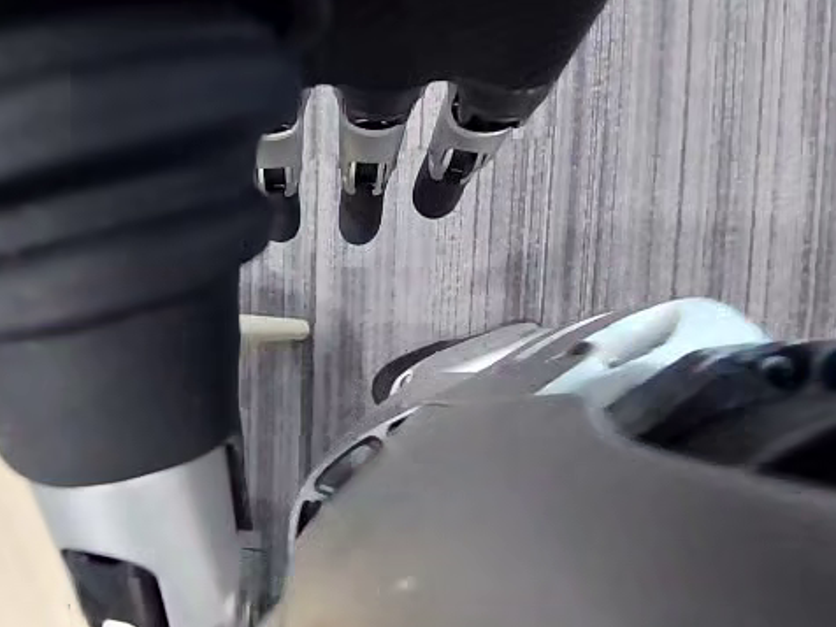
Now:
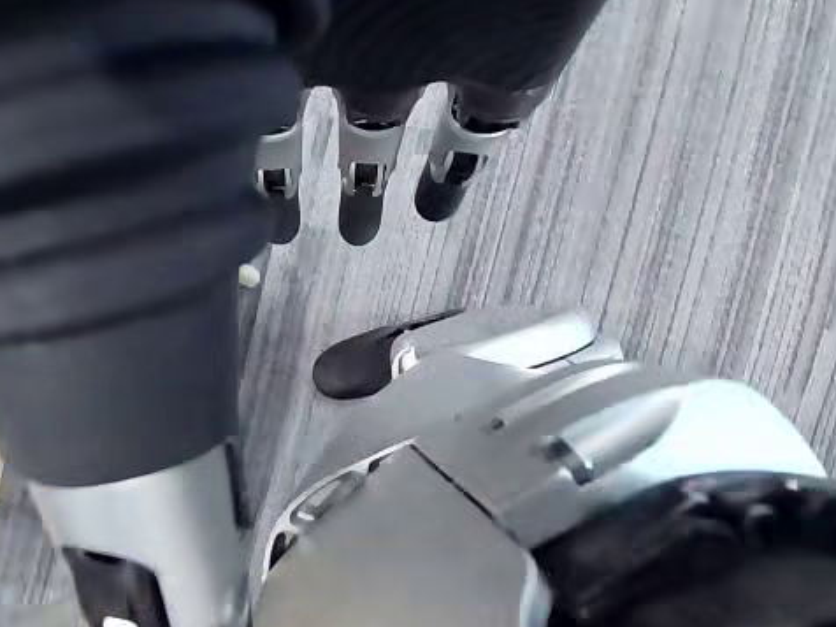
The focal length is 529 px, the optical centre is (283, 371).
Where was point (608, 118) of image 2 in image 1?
[622, 80]
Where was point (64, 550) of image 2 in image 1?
on the gripper
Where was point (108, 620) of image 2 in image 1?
on the gripper
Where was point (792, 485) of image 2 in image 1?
on the gripper
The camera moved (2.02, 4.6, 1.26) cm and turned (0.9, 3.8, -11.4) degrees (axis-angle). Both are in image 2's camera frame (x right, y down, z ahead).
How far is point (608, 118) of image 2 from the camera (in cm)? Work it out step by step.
In image 1: (622, 80)
Lens distortion: small
With the camera's turn undone = (622, 80) rotated by (-0.9, -3.8, 11.4) degrees = (619, 168)
Shift in y = 168 − 118 = 50 px
Pixels from centre = 168 − 371 = -203 px
Depth = (focal length × move down − pixels from centre × move ahead) / shift = (529 × 4.6 − (-203) × 1.26) / 50 = (2433.4 − (-255.78)) / 50 = 2689.18 / 50 = 53.8 cm
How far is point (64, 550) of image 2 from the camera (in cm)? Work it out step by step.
In image 1: it moves with the camera, so can't triangulate
Depth ≈ 6.8 cm
